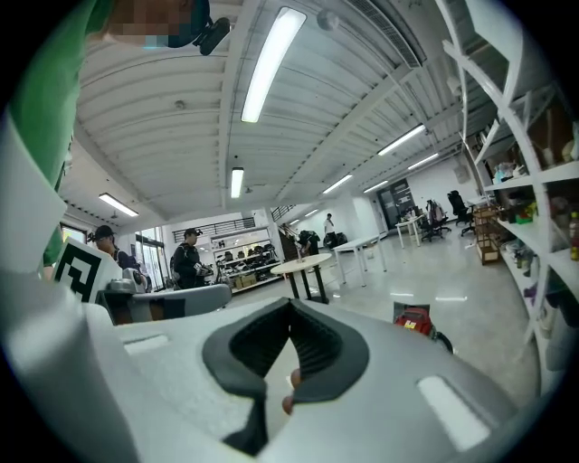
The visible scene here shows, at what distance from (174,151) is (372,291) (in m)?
3.829

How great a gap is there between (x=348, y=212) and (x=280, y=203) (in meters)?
2.705

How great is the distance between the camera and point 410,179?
4.073m

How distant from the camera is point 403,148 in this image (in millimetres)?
3040

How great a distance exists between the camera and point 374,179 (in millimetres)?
4889

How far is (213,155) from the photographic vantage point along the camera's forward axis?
204.2 centimetres

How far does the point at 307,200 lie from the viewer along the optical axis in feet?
17.294

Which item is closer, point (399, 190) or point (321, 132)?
point (321, 132)

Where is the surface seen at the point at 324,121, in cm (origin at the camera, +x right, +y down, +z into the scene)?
(58.1, -189.7, 195.0)

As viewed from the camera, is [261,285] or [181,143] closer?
[181,143]

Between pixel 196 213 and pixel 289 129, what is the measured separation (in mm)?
3550

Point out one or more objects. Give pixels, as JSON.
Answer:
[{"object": "vacuum cleaner", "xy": [413, 319]}]

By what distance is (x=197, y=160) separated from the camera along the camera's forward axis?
1.986 metres

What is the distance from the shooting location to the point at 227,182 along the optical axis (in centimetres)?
292.3

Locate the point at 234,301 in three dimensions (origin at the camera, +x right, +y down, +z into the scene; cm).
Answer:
(-141.7, 179.1, 308.2)

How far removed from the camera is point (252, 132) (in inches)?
73.23

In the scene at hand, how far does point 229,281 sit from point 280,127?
3.970 metres
